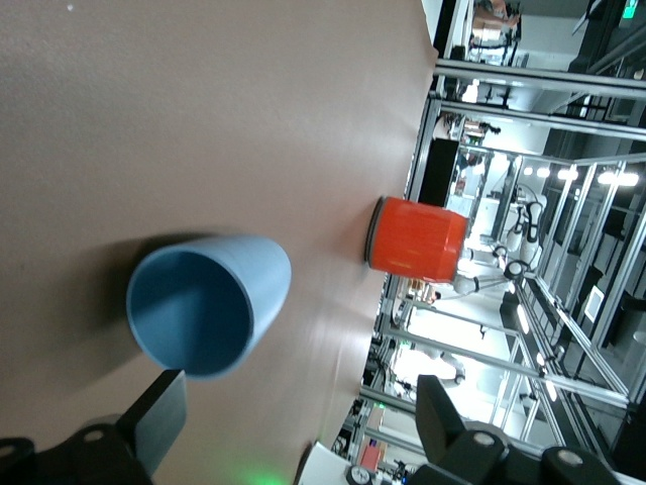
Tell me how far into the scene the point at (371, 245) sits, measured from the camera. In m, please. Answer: 0.883 metres
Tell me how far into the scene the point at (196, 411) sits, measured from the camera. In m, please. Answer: 0.333 metres
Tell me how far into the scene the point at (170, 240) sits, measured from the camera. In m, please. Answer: 0.250 metres
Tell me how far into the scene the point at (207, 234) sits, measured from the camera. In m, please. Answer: 0.287 metres
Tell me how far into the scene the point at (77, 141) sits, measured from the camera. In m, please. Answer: 0.173 metres
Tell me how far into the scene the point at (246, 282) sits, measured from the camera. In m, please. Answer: 0.212 metres
